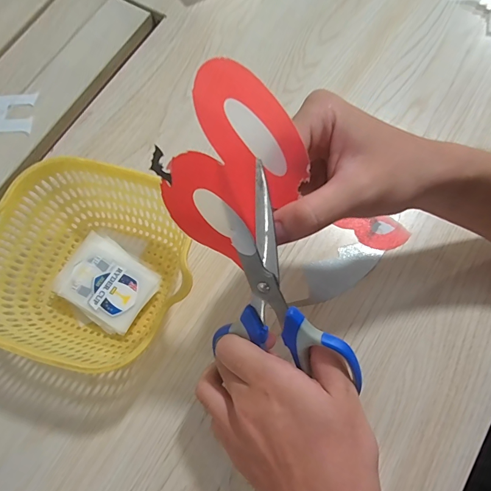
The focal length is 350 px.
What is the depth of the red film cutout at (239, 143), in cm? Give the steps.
Edge pixels: (271, 92), (189, 238)
Physical size ≈ 9.3 cm
Apparent size = √((271 − 189)² + (238 − 92)²) = 167 px
Distance = focal length × physical size / apparent size = 350 × 9.3 / 167 = 19.5 cm
